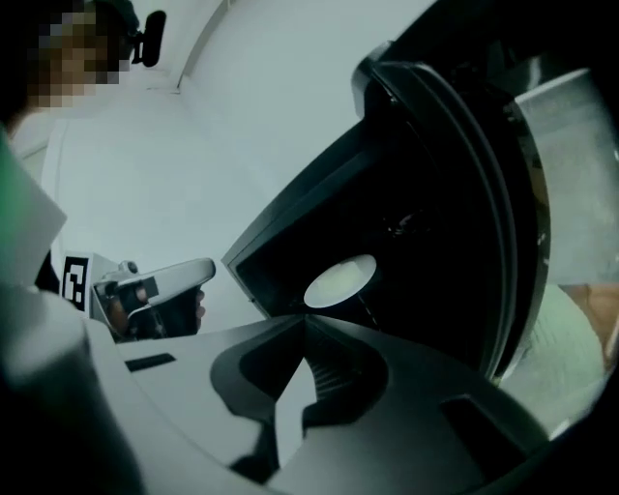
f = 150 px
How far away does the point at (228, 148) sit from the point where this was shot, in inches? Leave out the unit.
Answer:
28.3
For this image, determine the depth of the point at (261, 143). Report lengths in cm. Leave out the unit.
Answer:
63.2
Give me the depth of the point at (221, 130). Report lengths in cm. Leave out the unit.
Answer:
68.1
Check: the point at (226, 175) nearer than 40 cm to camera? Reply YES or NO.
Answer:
NO.
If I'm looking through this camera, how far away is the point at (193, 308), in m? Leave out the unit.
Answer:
0.142
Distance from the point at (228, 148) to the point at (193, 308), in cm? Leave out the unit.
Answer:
94.3
